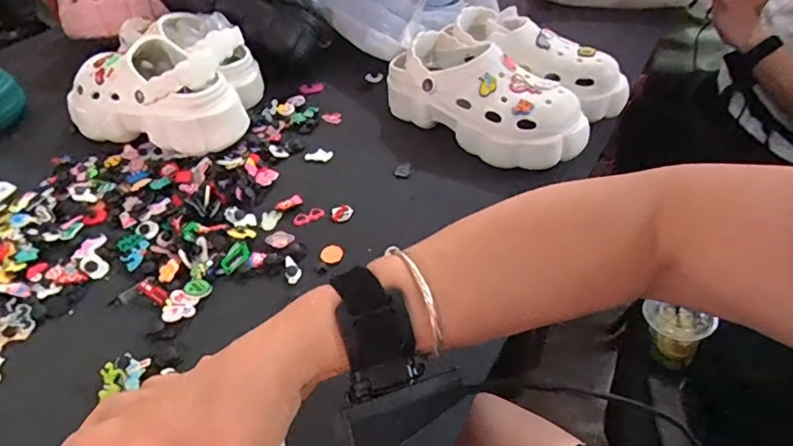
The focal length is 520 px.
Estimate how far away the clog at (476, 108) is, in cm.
65.8
